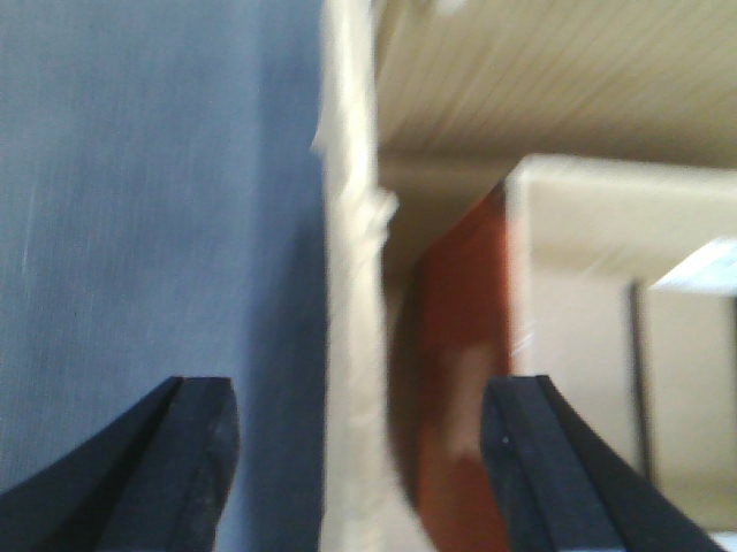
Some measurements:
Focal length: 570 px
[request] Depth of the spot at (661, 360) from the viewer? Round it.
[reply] 32 centimetres
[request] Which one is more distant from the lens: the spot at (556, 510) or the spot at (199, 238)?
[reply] the spot at (199, 238)
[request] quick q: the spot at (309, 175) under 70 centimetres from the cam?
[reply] yes
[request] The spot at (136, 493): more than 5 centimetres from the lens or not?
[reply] yes
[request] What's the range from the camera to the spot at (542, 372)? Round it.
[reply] 31 centimetres
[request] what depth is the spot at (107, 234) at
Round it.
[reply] 32 centimetres
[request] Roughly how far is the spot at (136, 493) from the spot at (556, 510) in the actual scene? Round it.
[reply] 5 centimetres
